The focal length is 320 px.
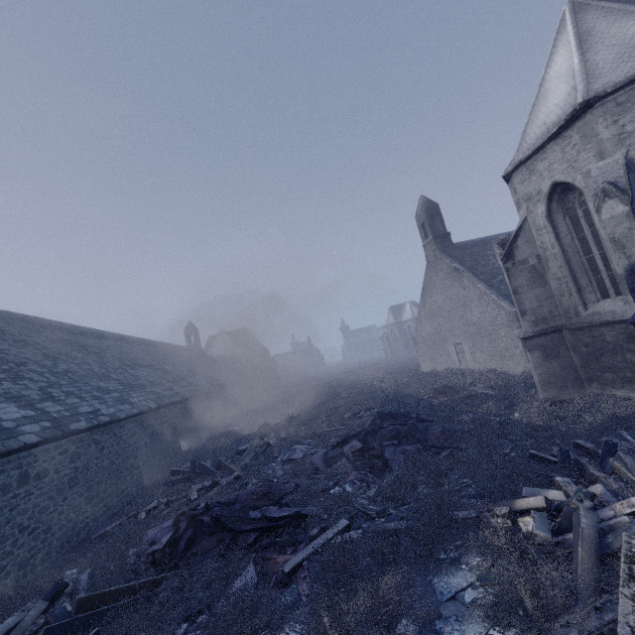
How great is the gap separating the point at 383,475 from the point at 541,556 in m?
3.98

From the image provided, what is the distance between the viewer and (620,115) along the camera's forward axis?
7.41 meters

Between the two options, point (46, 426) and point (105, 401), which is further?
point (105, 401)

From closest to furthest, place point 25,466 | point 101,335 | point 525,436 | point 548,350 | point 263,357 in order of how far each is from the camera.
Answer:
point 525,436
point 25,466
point 548,350
point 101,335
point 263,357

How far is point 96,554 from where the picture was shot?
638cm

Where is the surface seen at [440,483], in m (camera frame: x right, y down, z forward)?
(2.41, 3.27, 6.25)

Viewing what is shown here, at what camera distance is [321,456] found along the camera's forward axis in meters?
9.27

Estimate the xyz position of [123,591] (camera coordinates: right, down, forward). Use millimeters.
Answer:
(-2957, 4182, 4840)

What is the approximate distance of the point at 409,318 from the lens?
7412 centimetres

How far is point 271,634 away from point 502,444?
6247 mm

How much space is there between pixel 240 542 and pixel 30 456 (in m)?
5.92

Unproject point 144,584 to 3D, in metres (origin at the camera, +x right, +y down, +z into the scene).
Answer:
(-2.73, 4.22, 5.01)

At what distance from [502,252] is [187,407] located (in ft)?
57.9

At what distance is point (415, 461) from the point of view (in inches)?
290

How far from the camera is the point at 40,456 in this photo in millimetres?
7836

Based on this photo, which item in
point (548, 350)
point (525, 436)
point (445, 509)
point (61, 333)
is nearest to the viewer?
point (445, 509)

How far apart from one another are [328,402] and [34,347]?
1627 centimetres

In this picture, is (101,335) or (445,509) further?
(101,335)

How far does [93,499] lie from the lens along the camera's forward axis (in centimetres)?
934

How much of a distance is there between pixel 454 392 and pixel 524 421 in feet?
18.1

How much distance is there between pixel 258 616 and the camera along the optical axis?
396 centimetres

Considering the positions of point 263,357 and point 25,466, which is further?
point 263,357

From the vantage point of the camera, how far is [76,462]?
9000 mm
